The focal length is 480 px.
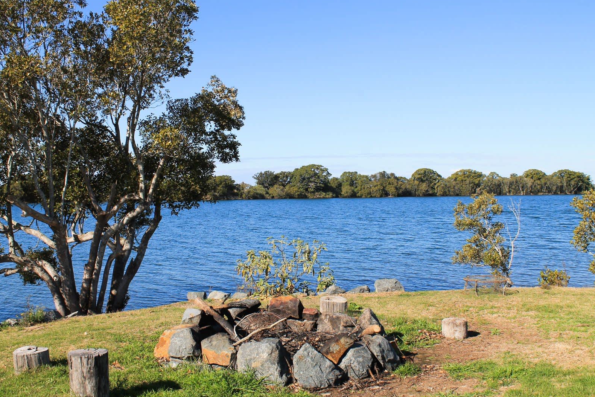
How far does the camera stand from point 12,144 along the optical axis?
15941 millimetres

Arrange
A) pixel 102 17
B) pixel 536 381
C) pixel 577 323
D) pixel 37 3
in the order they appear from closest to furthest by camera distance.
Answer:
pixel 536 381
pixel 577 323
pixel 37 3
pixel 102 17

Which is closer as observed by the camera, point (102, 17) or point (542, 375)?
point (542, 375)

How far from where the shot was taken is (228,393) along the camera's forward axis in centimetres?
782

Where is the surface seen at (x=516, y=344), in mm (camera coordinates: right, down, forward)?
(4868, 3245, 10581)

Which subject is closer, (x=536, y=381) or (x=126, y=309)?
(x=536, y=381)

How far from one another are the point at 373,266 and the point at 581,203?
49.3ft

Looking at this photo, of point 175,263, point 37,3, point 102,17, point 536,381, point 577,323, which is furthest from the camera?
point 175,263

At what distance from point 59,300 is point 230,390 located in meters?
11.4

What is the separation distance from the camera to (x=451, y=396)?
779cm

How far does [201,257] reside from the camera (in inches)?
1462

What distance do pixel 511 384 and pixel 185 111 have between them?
14.4 meters

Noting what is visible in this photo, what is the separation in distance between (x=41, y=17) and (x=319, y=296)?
509 inches

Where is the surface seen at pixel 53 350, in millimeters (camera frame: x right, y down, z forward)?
(-5419, 3367, 10552)

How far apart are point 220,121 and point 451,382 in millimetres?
13449

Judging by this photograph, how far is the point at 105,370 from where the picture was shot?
7513mm

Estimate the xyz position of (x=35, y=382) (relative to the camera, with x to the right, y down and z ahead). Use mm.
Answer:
(-4581, 3221, 8313)

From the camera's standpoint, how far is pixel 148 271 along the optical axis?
32.1 metres

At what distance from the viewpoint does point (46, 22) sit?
1454 centimetres

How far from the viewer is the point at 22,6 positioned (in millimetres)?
14061

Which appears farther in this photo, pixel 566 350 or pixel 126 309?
pixel 126 309

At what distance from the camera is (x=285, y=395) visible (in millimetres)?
7805

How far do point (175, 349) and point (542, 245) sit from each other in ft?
131
